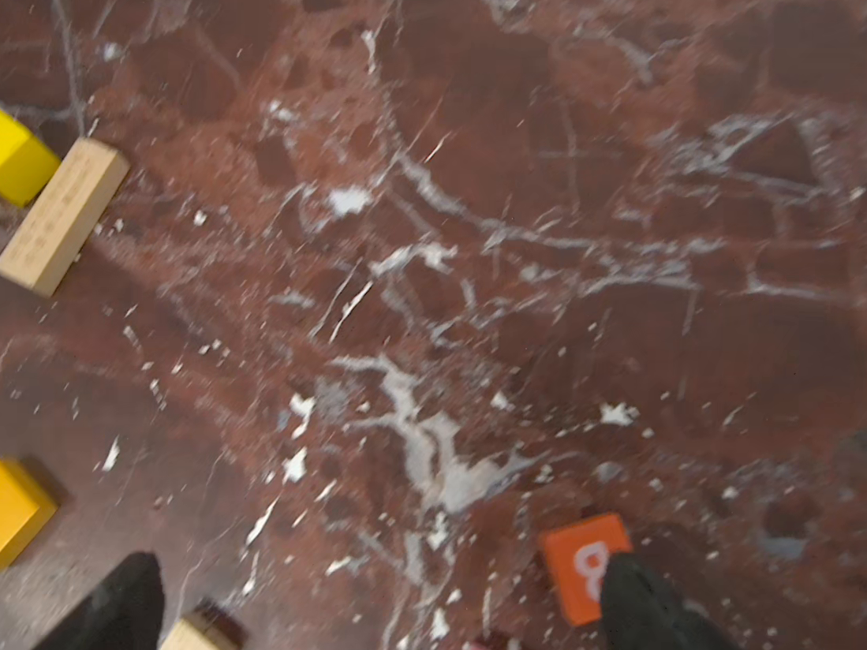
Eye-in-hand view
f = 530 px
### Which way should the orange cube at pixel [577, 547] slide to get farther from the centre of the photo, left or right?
right

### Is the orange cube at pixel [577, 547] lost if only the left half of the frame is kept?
yes

